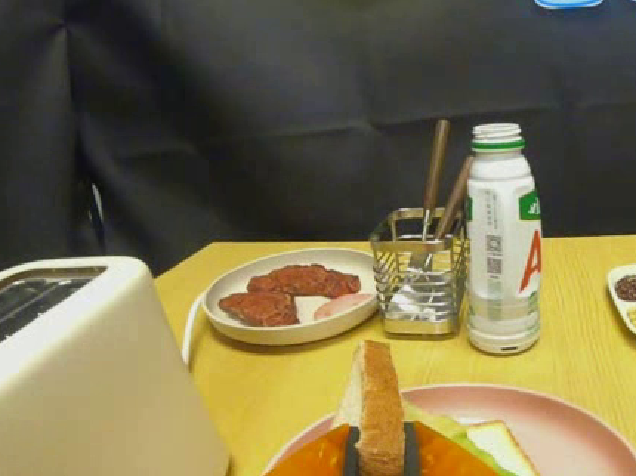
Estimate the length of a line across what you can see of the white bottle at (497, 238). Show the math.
True span ≈ 5.7 cm
Opposite edges: (468, 238), (542, 238)
Apparent span = 542 − 468 = 74 px
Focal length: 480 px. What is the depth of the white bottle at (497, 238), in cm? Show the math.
Depth = focal length × true span ÷ apparent span = 480 × 5.7 ÷ 74 = 37.0 cm
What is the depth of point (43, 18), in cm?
69.2
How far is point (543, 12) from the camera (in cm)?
62.3
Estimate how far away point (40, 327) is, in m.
0.151
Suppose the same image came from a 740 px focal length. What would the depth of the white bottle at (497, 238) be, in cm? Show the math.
Depth = focal length × true span ÷ apparent span = 740 × 5.7 ÷ 74 = 57.0 cm
